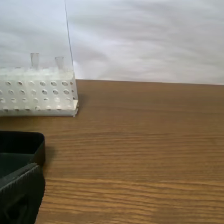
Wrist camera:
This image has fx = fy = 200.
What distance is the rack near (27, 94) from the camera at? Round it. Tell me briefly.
Around 42 centimetres.

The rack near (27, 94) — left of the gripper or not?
yes

